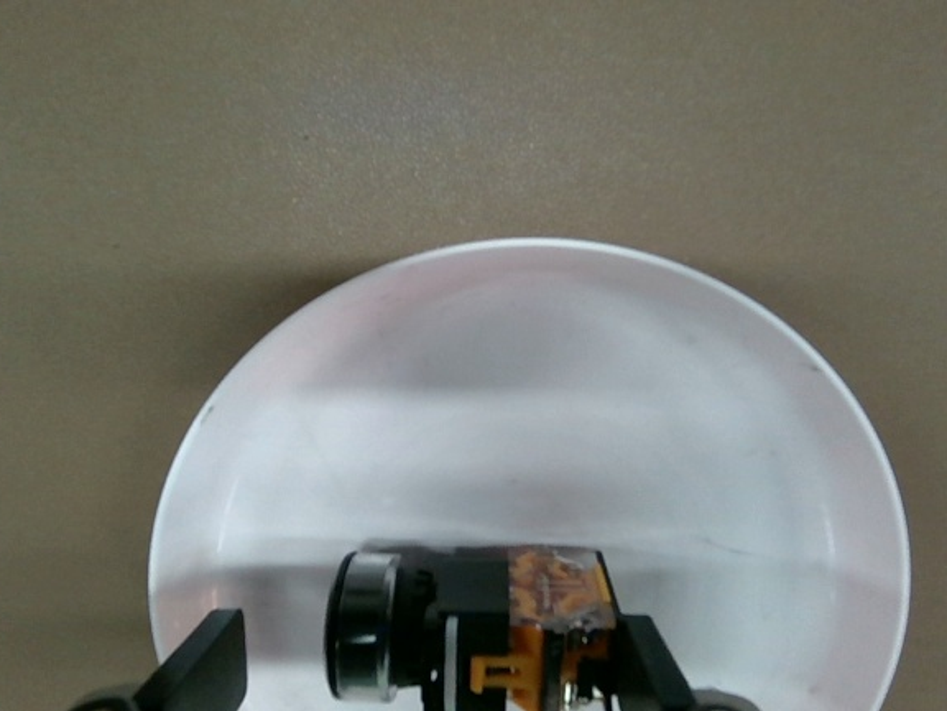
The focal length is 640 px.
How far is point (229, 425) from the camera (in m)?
0.15
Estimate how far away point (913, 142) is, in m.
0.15
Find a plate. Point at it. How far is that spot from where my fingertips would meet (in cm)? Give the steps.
Where the fingertips would meet: pixel (437, 629), depth ≈ 16.4 cm
Plate: pixel (517, 390), depth ≈ 15.8 cm
Forward = object depth − fingertip depth = 15.8 − 16.4 = -0.6 cm
Right of the fingertips ≈ 2.0 cm
Down from the fingertips ≈ -6.1 cm
Straight-line distance = √(forward² + right² + down²) = √((-0.6)² + 2.0² + (-6.1)²) = 6.4 cm
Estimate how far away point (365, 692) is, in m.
0.14
